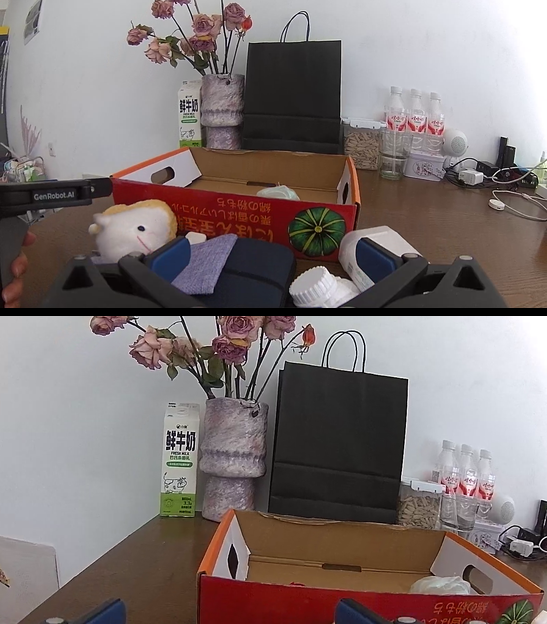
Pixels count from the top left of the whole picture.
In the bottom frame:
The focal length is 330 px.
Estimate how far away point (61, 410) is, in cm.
74.9
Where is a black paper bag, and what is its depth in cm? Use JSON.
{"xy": [337, 445], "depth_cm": 59.4}
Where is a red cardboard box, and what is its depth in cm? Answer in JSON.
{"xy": [322, 613], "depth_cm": 22.4}
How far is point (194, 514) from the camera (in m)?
0.678
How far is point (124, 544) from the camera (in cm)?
48.9
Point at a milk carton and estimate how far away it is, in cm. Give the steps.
Position in the image: (180, 460)
Edges: (162, 459), (196, 460)
Apparent size = sqrt((196 - 162)^2 + (460 - 459)^2) = 34 px
Physical size: about 6.9 cm
Depth = focal length * physical size / apparent size = 330 * 6.9 / 34 = 67.0 cm
